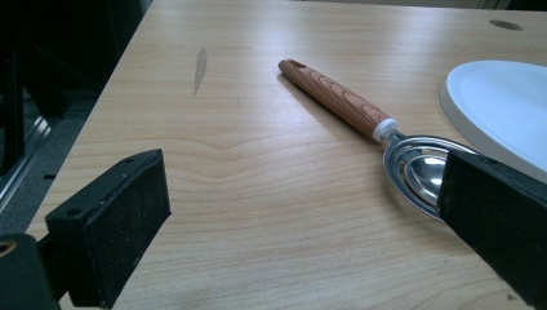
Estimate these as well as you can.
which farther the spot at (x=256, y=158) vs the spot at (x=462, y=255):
The spot at (x=256, y=158)
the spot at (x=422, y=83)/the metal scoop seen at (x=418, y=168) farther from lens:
The spot at (x=422, y=83)
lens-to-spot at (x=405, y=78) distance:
27.4 centimetres
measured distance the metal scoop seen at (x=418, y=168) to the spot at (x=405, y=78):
14.5 centimetres
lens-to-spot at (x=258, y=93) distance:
23.1 centimetres
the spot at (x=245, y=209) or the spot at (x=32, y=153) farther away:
The spot at (x=32, y=153)
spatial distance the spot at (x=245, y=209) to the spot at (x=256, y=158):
3.9 centimetres
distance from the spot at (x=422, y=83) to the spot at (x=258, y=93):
16.2 centimetres
